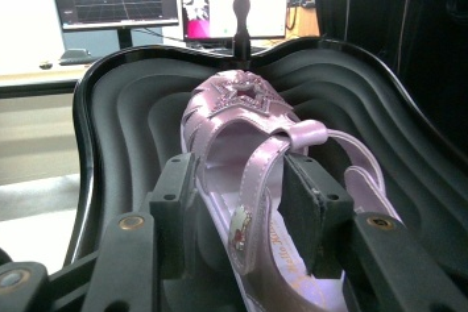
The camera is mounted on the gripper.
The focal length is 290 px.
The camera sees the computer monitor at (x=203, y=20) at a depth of 154.6 centimeters.
